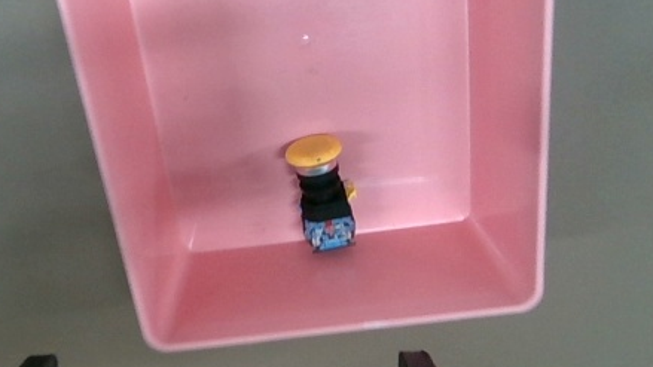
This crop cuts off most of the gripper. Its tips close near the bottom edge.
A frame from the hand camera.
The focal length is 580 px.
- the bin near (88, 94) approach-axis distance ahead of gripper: 144 mm
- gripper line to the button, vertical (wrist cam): 5 mm up
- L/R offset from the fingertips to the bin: 81 mm left
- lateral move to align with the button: 50 mm right
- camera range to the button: 399 mm
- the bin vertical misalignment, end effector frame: 75 mm up
